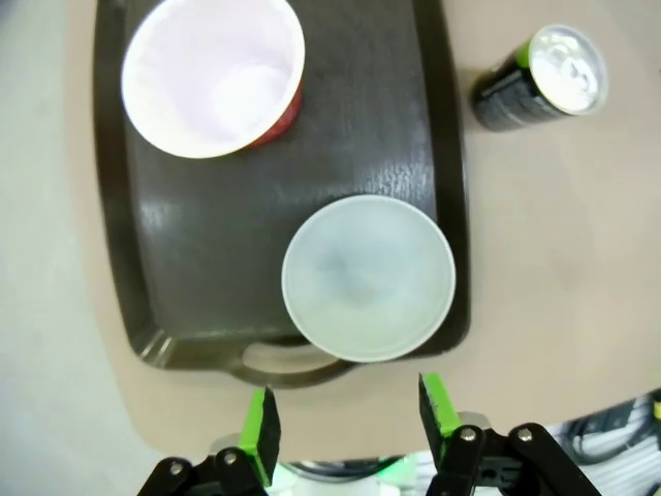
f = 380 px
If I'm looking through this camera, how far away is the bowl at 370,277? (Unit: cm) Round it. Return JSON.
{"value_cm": 29}
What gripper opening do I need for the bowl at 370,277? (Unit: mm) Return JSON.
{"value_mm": 113}
